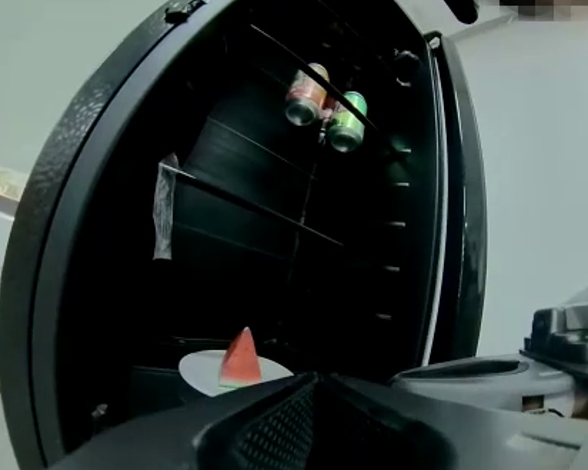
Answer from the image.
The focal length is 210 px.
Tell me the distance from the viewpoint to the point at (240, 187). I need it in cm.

approx. 44.1 centimeters

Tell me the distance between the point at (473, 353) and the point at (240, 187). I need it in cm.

approx. 47.7 centimeters

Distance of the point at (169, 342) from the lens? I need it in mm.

approx. 336 millimeters

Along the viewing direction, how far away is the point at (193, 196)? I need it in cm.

approx. 38.8 centimeters

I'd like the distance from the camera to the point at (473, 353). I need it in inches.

approx. 7.2 inches

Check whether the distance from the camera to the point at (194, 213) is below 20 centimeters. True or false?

false

